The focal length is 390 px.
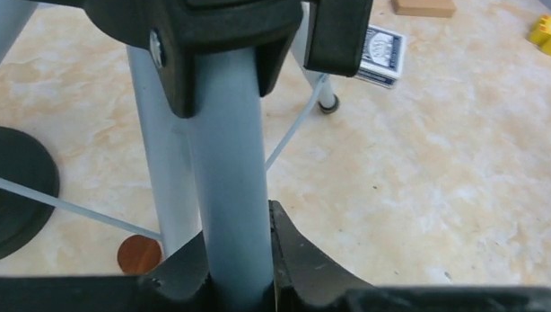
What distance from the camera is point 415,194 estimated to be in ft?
1.169

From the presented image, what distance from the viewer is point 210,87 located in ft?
0.212

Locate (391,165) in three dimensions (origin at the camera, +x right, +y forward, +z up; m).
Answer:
(0.107, 0.367, -0.009)

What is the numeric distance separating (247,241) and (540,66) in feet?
1.743

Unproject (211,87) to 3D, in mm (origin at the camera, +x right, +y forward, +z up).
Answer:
(-11, 64, 11)

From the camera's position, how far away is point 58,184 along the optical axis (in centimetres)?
29.8

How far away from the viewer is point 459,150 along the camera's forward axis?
392 mm

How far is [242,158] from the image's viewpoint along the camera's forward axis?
2.72 inches

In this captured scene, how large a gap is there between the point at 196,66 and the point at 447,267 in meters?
0.324

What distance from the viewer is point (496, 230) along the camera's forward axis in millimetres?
353

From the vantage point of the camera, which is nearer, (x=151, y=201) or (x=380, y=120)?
(x=151, y=201)

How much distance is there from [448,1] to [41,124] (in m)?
0.481

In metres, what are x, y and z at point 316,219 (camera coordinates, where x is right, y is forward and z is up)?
(0.033, 0.326, -0.053)

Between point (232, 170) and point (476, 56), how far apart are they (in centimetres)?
48.4

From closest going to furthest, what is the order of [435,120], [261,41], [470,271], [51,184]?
[261,41], [51,184], [470,271], [435,120]

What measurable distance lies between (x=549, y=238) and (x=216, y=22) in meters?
0.406

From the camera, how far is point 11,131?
0.297 meters

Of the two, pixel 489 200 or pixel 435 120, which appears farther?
pixel 435 120

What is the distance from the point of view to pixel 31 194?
272 millimetres

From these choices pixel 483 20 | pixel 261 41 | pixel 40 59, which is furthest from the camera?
pixel 483 20

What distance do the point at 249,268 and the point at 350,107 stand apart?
0.333 metres

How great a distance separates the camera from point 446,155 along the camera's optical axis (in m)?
0.386

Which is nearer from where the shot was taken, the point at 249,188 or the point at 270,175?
the point at 249,188
